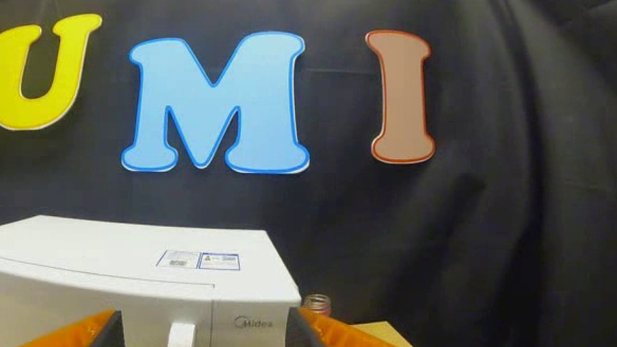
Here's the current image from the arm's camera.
Between the spot at (256, 108) and the white microwave at (116, 291), the distance is 0.457 meters.
The distance from the camera to the white microwave at (116, 291) is 0.216 meters.
The Euclidean distance from the spot at (332, 213) to the spot at (349, 82) measures 0.276 meters.
Seen from the camera, the spot at (349, 82) lies at a depth of 0.629 meters.
The camera depth at the spot at (332, 213) is 0.618 meters.
